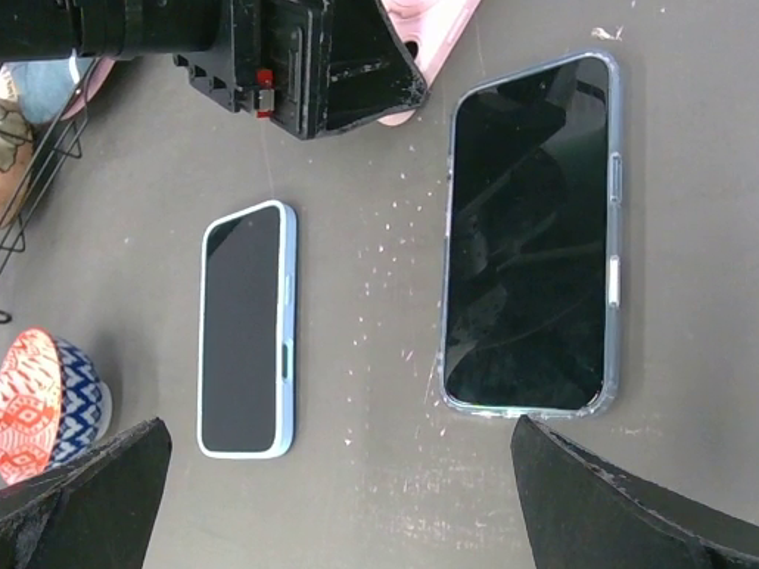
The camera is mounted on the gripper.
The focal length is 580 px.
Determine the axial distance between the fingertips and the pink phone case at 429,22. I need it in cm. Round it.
Around 23 centimetres forward.
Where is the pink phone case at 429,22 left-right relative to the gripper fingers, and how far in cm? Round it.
Looks like 4 centimetres right.
